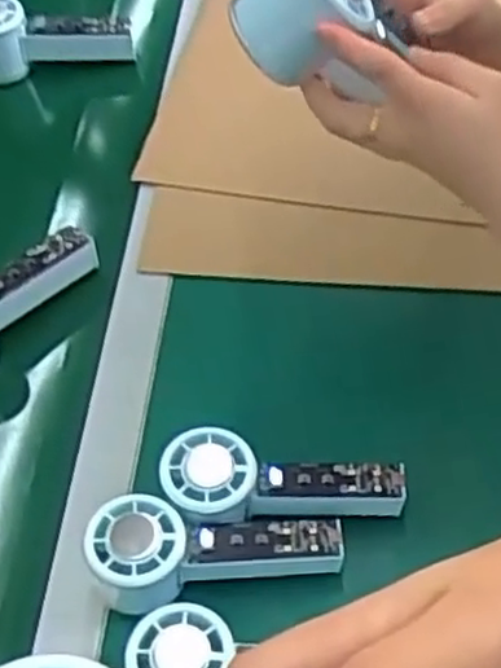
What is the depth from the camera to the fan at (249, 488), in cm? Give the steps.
Edges: (158, 474), (405, 474)
Real span across the line of sight ≈ 15.5 cm
Apparent span = 405 − 158 = 247 px
Focal length ≈ 920 px
Depth = focal length × real span ÷ apparent span = 920 × 15.5 ÷ 247 = 57.7 cm
